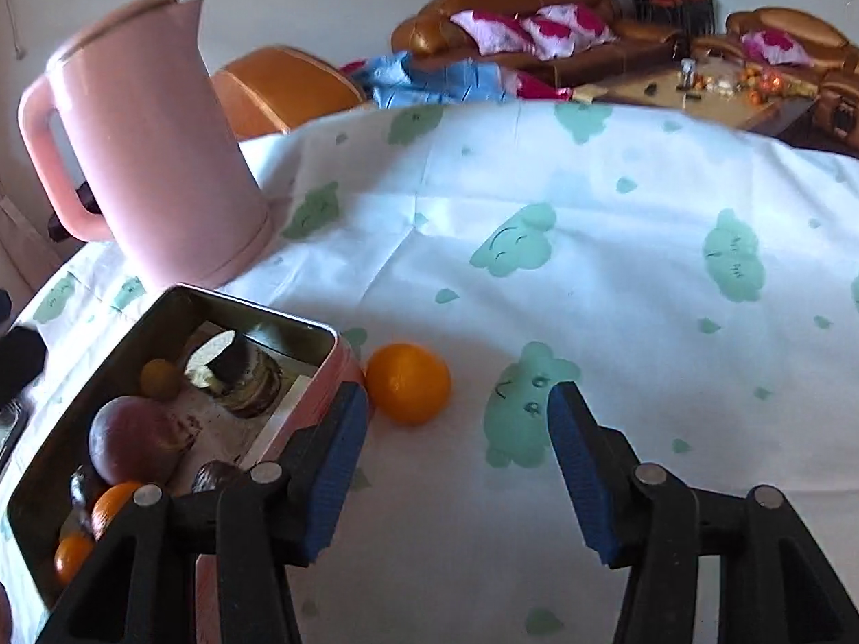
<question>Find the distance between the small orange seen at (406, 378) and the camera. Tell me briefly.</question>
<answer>176 mm, roughly.</answer>
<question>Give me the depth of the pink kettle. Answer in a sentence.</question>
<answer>The depth is 257 mm.</answer>
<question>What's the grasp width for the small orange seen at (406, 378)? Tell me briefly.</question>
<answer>Best guess: 39 mm.</answer>
